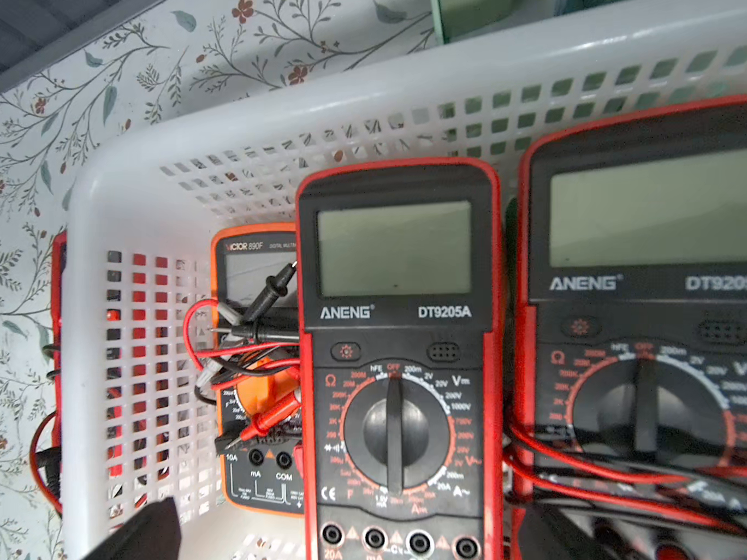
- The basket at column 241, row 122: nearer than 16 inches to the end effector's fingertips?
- yes
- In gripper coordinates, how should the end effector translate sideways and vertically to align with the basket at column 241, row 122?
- left by 2.1 inches; up by 3.4 inches
